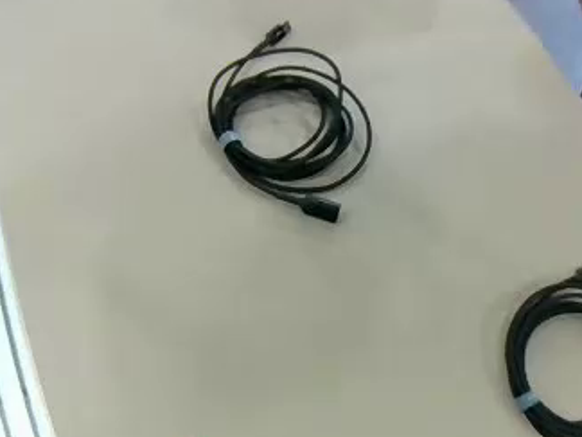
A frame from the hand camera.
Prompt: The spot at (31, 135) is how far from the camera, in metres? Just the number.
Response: 0.586

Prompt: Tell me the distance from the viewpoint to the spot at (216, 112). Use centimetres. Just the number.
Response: 59.3

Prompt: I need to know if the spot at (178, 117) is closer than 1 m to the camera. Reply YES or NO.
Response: YES

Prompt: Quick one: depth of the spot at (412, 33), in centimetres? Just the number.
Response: 68.5

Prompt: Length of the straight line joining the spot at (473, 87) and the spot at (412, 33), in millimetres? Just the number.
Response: 93

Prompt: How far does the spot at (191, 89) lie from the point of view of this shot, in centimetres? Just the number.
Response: 62.2

